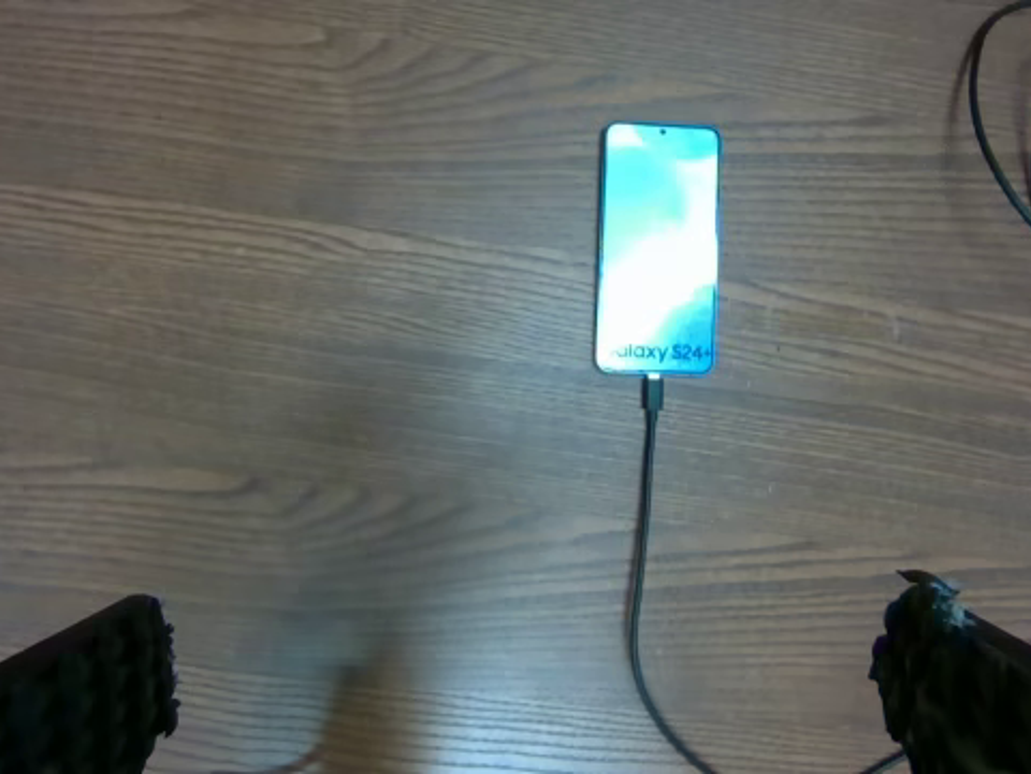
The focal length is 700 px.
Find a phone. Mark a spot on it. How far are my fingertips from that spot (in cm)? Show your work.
Where the fingertips would meet: pixel (499, 635), depth: about 9.5 cm
Phone: pixel (660, 158), depth: about 44.0 cm
Ahead = object depth - fingertip depth = 44.0 - 9.5 = 34.5 cm
Right of the fingertips: about 9.8 cm
Down from the fingertips: about -17.9 cm
Distance = sqrt(ahead^2 + right^2 + down^2) = sqrt(34.5^2 + 9.8^2 + (-17.9)^2) = 40.1 cm
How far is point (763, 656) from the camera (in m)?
0.45
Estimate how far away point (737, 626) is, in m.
0.45
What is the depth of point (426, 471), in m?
0.44
